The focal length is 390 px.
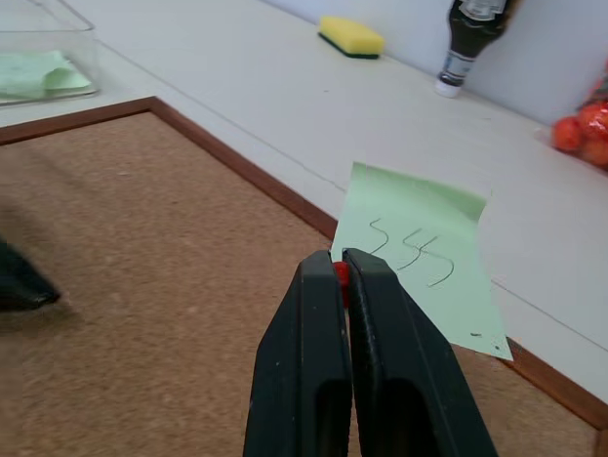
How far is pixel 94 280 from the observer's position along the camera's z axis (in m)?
0.183

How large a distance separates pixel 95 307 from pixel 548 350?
255mm

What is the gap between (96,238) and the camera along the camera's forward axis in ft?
0.664

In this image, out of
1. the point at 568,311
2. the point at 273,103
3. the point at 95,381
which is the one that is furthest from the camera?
the point at 273,103

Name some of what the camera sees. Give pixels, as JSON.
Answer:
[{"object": "red pushpin", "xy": [341, 272]}, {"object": "green note", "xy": [421, 255]}]

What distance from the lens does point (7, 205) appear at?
206 millimetres

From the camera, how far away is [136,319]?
173mm

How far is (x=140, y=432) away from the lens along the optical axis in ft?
0.457

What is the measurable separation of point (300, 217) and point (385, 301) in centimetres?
18.3

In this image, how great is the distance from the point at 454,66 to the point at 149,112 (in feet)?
1.351

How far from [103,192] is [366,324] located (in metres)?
0.213

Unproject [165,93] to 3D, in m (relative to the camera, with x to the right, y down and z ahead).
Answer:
(-0.139, -0.135, 0.379)

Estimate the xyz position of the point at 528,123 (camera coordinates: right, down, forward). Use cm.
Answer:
(31.7, -14.8, 54.2)

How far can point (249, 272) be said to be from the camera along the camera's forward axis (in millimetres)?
208

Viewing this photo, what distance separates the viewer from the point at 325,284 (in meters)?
0.076

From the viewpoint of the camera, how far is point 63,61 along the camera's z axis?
34.0cm

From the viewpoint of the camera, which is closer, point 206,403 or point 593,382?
point 206,403

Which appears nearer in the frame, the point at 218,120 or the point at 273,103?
the point at 218,120
